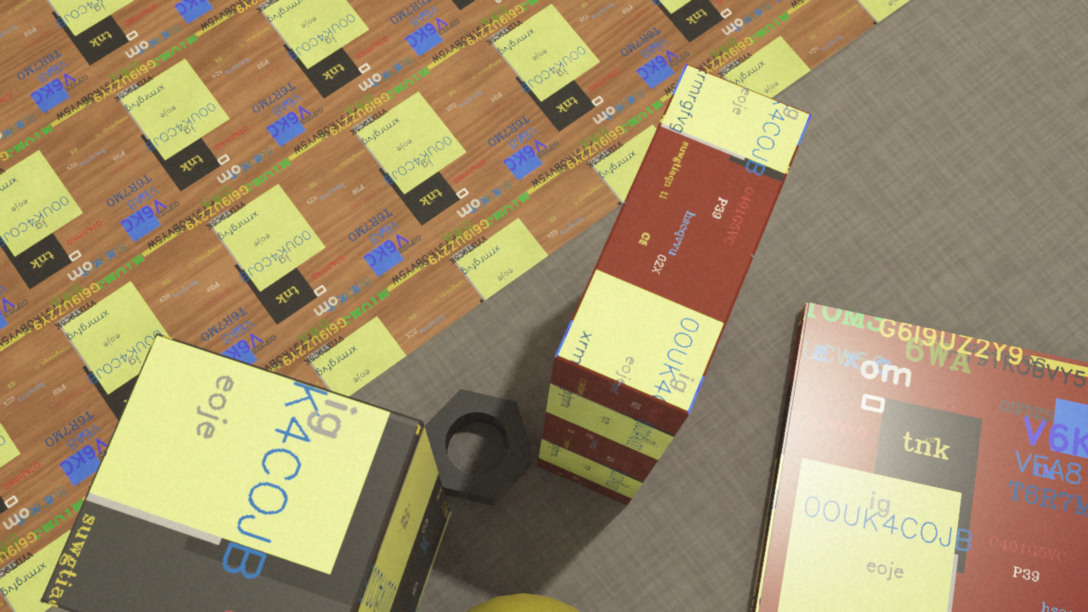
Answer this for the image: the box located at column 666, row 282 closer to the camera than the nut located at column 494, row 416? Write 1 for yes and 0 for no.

1

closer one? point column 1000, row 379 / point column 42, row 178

point column 1000, row 379

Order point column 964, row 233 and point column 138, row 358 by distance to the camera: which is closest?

point column 964, row 233

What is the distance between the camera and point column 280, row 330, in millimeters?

1246

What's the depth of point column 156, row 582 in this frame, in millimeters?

313

